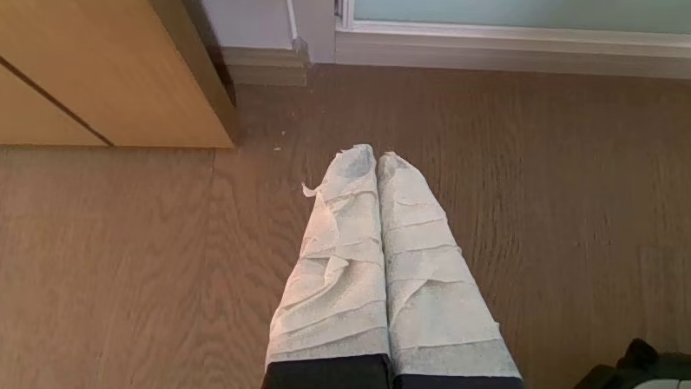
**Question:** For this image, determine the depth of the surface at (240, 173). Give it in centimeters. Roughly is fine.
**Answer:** 73cm or so.

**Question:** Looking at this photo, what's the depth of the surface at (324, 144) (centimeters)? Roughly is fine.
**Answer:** Close to 74cm.

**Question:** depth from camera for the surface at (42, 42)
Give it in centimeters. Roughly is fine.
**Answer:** About 44cm.

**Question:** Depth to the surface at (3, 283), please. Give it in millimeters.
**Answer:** The depth is 683mm.

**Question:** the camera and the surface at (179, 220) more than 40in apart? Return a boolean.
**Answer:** false

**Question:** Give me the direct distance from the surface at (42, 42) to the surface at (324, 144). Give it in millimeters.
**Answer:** They're about 374mm apart.

